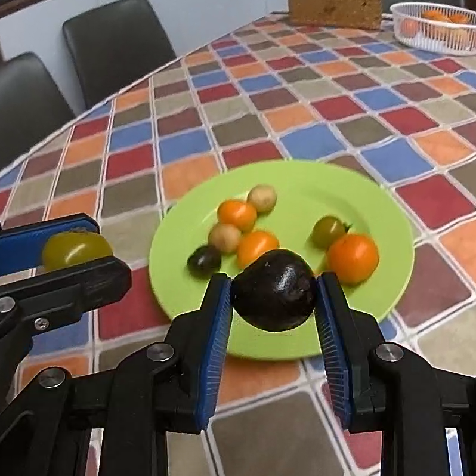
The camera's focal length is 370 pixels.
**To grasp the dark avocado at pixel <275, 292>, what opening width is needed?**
2.9 centimetres, roughly.

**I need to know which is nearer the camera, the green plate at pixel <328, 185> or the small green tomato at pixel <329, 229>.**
The small green tomato, by the look of it.

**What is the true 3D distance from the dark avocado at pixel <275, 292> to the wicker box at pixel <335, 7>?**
Just about 93.7 centimetres.

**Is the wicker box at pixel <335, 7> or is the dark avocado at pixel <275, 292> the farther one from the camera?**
It would be the wicker box.

